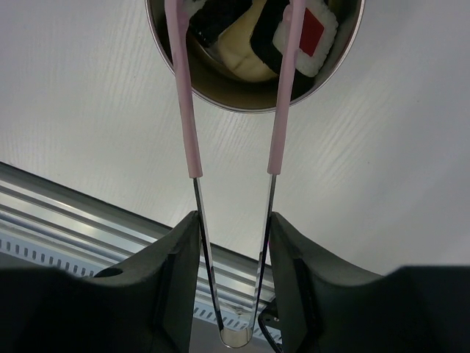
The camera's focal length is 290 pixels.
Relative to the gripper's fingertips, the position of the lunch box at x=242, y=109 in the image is higher.
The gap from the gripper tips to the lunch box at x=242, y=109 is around 7.6 centimetres.
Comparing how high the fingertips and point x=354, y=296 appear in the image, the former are higher.
